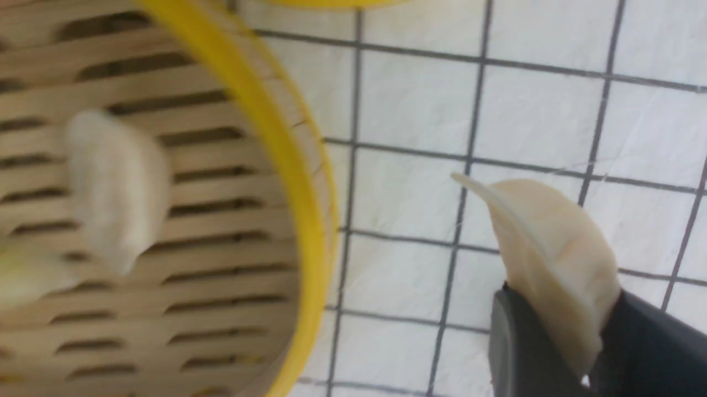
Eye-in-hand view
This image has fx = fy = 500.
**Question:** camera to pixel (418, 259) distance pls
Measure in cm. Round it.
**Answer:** Around 23 centimeters.

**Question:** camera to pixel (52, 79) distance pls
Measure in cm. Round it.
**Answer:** Around 18 centimeters.

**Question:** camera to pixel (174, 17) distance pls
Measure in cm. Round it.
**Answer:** Around 14 centimeters.

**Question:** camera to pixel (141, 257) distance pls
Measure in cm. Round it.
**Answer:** Around 20 centimeters.

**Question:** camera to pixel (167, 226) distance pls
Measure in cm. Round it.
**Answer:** Around 20 centimeters.

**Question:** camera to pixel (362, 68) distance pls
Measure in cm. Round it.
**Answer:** Around 20 centimeters.

